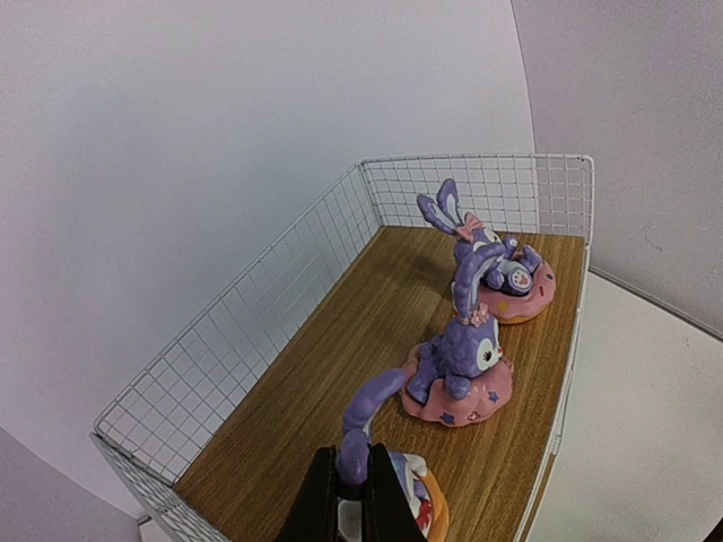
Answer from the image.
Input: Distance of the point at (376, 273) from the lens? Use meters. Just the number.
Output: 0.314
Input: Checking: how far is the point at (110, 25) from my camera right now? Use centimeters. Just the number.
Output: 32.4
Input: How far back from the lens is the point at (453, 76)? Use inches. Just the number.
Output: 23.4
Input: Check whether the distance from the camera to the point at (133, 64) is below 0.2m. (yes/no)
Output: no
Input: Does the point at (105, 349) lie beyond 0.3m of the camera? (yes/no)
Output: yes
